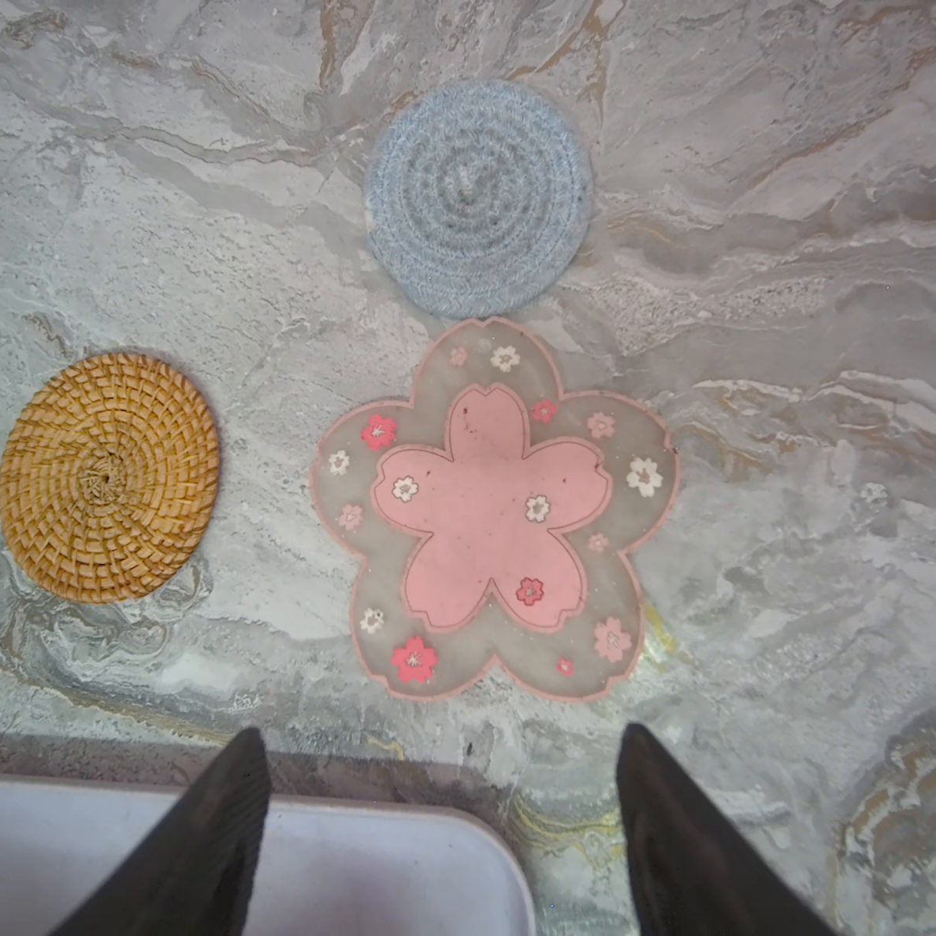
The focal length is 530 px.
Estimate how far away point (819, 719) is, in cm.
19.9
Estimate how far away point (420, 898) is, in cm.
20.2
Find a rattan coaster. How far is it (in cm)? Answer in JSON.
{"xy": [108, 476], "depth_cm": 24.0}
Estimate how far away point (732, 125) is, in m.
0.24
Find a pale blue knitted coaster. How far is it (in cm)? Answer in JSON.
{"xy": [477, 177], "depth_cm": 24.6}
